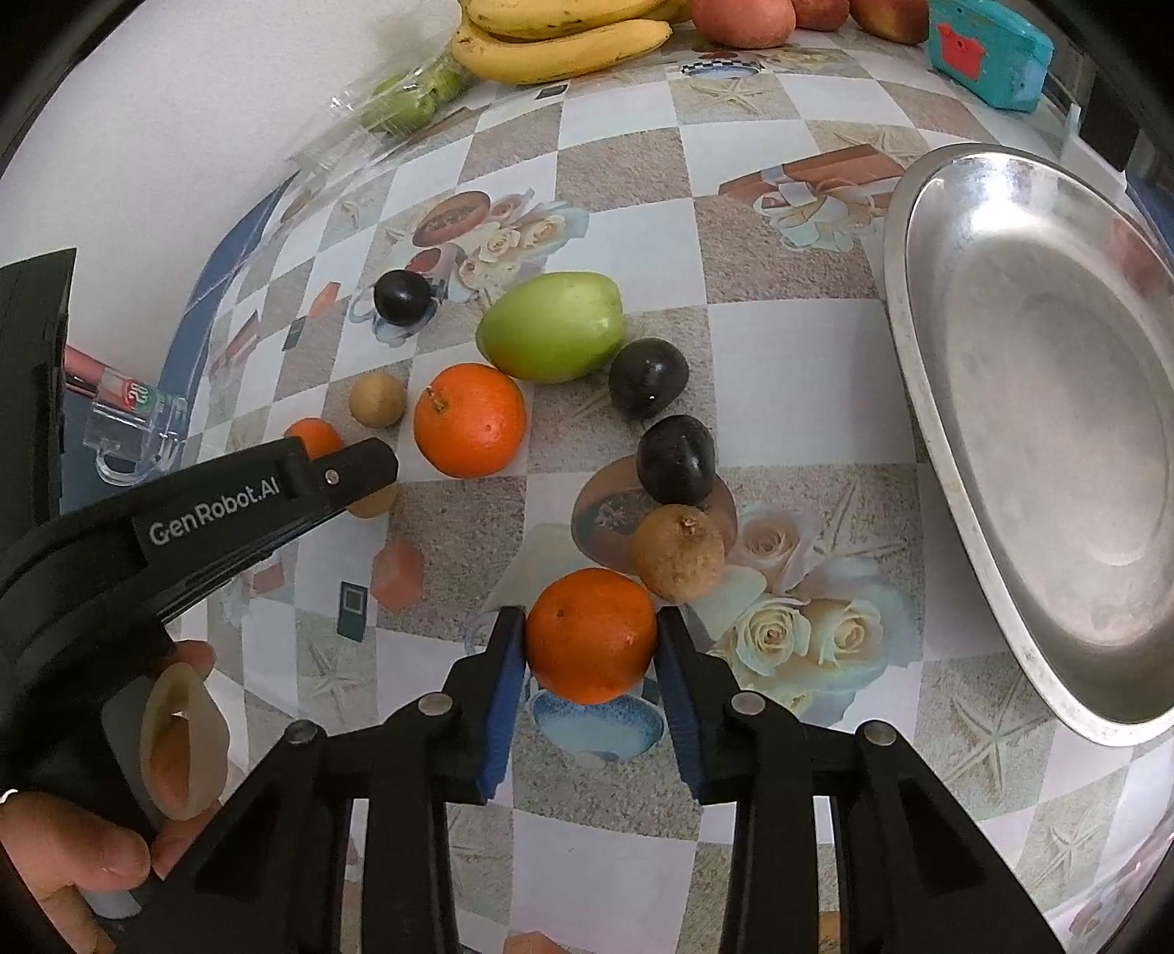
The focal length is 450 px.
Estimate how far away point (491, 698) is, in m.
0.081
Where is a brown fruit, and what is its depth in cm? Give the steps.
Location: (679, 551)
Edges: (678, 505), (678, 602)
Apparent span = 602 − 505 = 97 px
Real span ≈ 2.6 cm
Depth = focal length × real span / apparent span = 450 × 2.6 / 97 = 12.1 cm
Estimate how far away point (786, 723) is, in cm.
6.9
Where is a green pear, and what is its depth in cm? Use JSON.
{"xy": [552, 329], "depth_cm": 13.0}
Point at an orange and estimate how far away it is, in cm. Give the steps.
Location: (593, 624)
Edges: (532, 609), (649, 662)
Apparent span = √((649 − 532)² + (662 − 609)²) = 128 px
Real span ≈ 3.3 cm
Depth = focal length × real span / apparent span = 450 × 3.3 / 128 = 11.6 cm
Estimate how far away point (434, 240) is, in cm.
20.9
